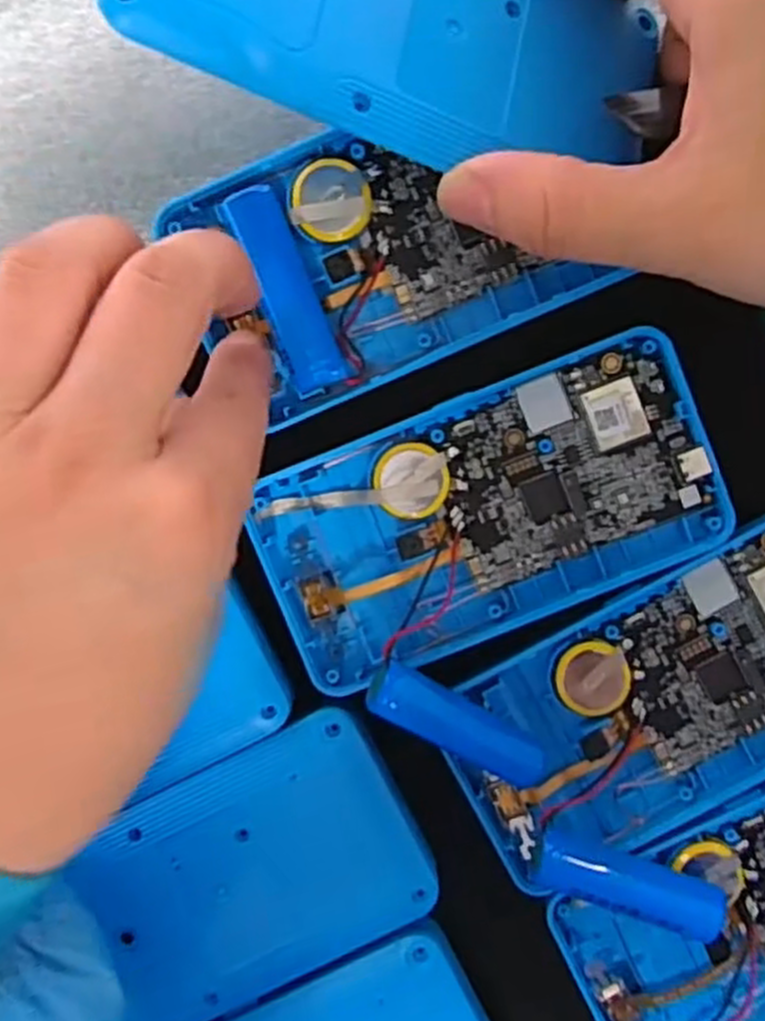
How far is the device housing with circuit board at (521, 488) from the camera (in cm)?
21.6
